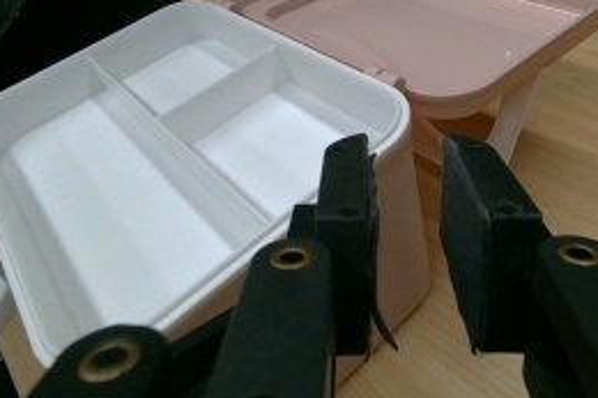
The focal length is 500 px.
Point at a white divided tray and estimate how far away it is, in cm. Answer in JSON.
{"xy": [385, 111], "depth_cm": 22.0}
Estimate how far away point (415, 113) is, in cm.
23.7
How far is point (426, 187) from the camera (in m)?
0.344
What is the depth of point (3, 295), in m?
0.195
